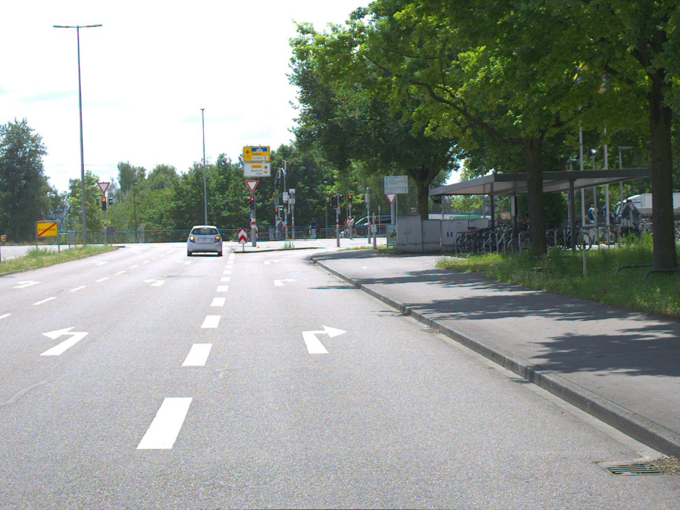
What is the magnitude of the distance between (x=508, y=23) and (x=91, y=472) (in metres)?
20.1

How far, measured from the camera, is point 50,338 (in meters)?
20.1

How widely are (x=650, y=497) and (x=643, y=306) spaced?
1414 centimetres

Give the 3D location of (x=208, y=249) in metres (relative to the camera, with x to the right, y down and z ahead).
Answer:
(-6.48, -0.25, 71.33)

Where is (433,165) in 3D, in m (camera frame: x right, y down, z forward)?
(4.15, -3.95, 64.46)

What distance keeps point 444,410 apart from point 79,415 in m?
3.08

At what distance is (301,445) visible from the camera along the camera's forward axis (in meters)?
10.6

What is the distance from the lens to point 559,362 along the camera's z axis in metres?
15.2

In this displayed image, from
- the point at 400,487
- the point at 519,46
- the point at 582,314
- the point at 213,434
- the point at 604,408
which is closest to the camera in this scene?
the point at 400,487

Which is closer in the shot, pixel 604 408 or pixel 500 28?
pixel 604 408

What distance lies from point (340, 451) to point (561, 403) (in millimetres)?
3319

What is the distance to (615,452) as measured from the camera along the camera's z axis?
10.1 metres

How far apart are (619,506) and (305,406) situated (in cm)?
497

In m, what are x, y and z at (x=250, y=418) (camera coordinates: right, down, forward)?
(-0.73, 1.33, 11.89)

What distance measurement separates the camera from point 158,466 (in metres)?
9.72

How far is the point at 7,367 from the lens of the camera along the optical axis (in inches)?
638

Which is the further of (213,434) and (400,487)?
(213,434)

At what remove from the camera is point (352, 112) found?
61.0 meters

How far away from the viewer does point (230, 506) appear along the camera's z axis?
27.0ft

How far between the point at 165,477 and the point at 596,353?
7867mm

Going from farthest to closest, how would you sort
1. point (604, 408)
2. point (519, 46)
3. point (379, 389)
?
1. point (519, 46)
2. point (379, 389)
3. point (604, 408)

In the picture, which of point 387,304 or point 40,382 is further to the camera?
point 387,304

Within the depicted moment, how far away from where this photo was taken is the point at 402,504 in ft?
26.9
